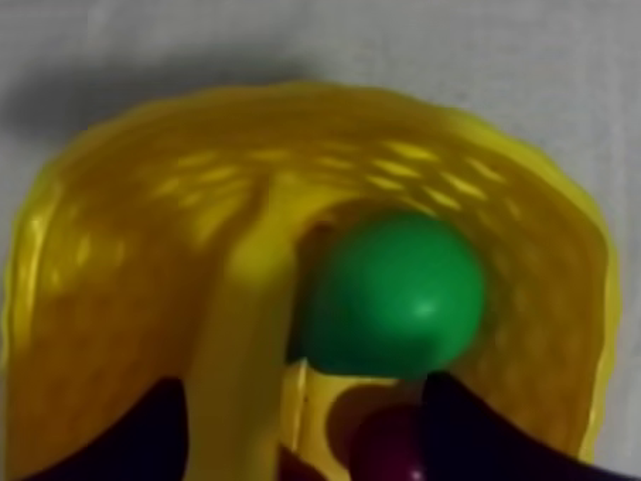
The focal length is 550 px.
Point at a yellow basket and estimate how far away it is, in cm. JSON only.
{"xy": [99, 261], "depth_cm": 20.4}
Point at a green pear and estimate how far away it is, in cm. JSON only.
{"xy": [396, 296], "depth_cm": 20.4}
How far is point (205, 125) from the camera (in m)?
0.184
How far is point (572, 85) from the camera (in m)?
0.273
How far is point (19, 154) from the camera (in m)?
0.291
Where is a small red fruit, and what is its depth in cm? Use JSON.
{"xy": [389, 447], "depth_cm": 21.8}
